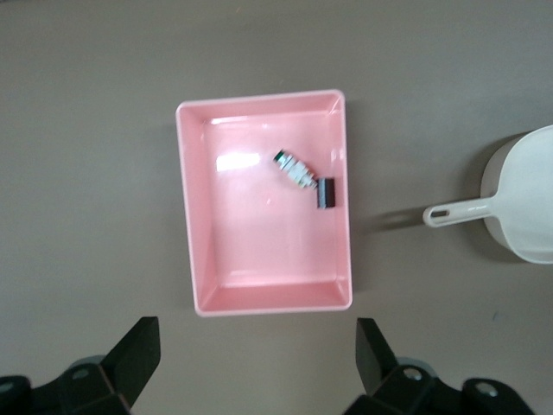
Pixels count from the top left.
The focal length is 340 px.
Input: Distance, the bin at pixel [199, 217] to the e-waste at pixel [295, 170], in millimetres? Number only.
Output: 174
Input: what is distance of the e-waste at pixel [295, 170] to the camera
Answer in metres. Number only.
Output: 0.557
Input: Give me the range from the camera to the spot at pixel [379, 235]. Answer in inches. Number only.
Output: 23.2
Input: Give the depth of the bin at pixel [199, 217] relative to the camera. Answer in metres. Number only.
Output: 0.529
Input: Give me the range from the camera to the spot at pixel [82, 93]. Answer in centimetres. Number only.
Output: 57.6
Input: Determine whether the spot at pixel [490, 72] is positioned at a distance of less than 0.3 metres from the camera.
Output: no
